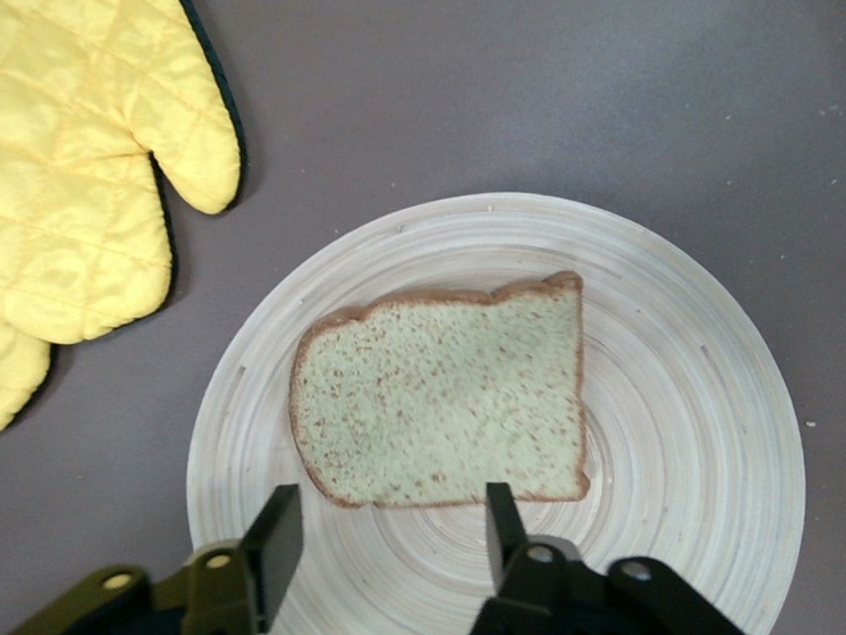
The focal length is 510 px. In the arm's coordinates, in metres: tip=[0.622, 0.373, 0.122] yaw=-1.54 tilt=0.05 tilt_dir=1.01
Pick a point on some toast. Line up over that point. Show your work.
Toast: pixel (443, 412)
Spot straight below the gripper: (411, 421)
Gap right in the picture ≈ 0.016 m
Gap up in the picture ≈ 0.005 m
Picture right, in the arm's axes = (cos(yaw), sin(yaw)) = (cos(-1.54), sin(-1.54)) = (0.031, -1.000)
Picture up, in the arm's axes = (-sin(yaw), cos(yaw)) = (1.000, 0.031)
Move = gap right × picture right + gap up × picture up = 0.016 × (0.031, -1.000) + 0.005 × (1.000, 0.031) = (0.005, -0.016) m
Goal = tip + move = (0.622, 0.373) + (0.005, -0.016) = (0.627, 0.357) m
Length of the move = √(0.005² + (-0.016)²) = 0.017 m
Lined up before the move (within 0.02 m)? 0.017 < 0.02, so yes
